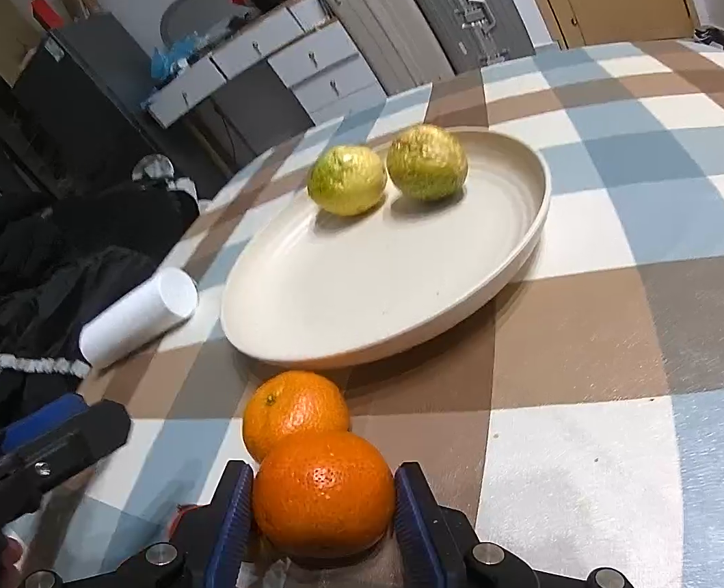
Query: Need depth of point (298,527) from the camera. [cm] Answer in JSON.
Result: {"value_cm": 9.3}
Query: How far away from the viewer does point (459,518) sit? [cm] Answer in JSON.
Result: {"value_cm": 8.1}
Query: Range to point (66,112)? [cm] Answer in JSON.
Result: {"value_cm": 179.4}
